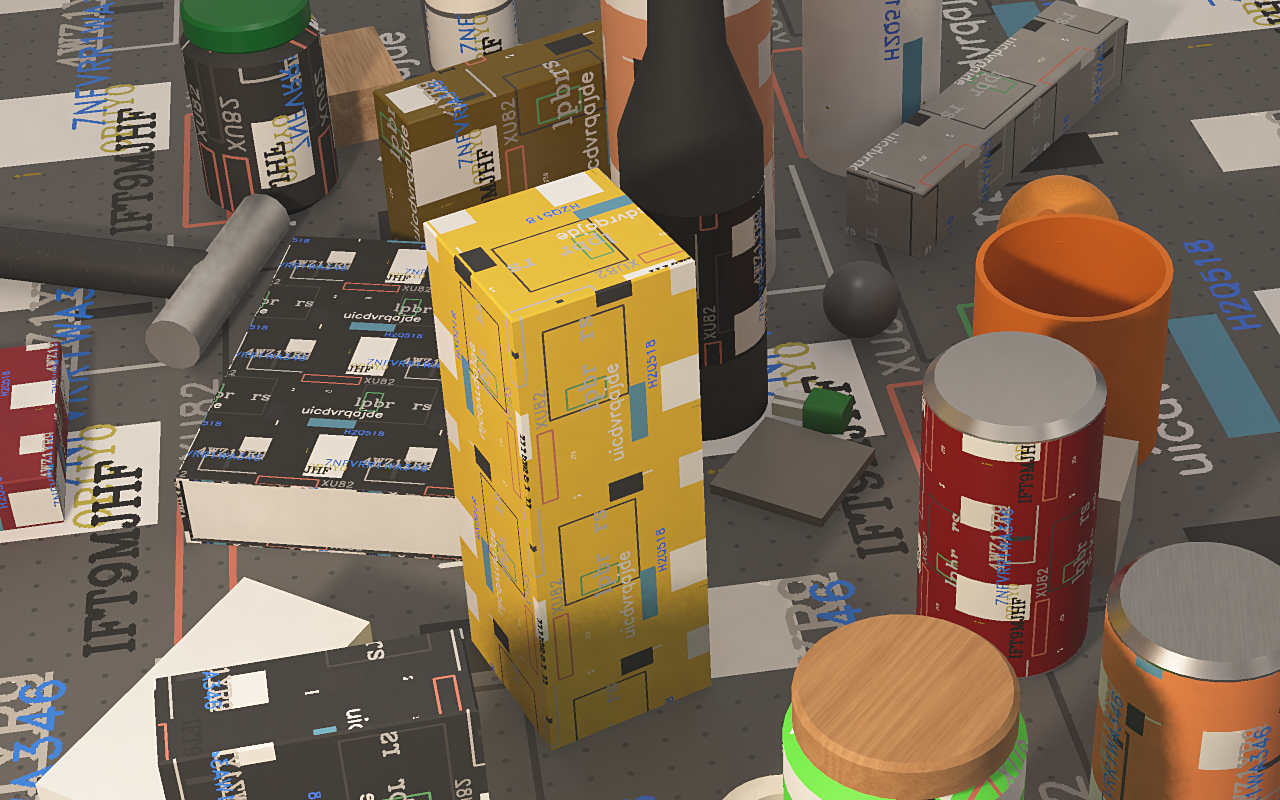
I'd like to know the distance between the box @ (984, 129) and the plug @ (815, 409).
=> approx. 0.211 m
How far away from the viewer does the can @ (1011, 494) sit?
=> approx. 0.874 m
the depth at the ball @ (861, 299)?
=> approx. 1.094 m
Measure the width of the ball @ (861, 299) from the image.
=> approx. 0.034 m
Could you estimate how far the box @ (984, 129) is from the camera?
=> approx. 1.188 m
